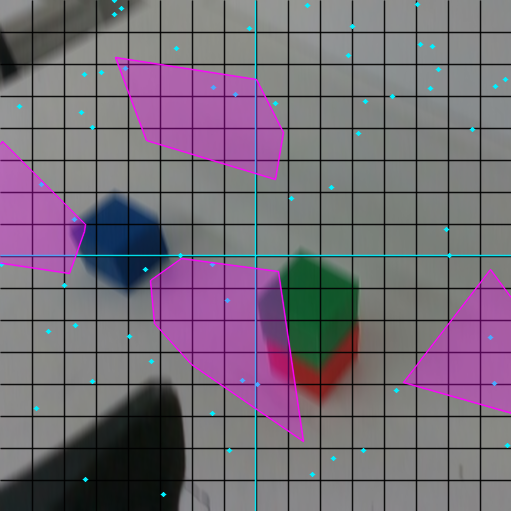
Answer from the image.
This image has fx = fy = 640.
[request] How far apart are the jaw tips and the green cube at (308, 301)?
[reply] 30.6 cm
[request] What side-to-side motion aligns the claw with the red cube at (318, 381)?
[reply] Left: 2.5 cm
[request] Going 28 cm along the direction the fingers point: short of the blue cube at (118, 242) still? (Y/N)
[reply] Y
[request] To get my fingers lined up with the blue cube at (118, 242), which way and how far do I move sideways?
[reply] Left: 18.6 cm
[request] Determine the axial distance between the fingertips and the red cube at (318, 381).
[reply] 30.4 cm
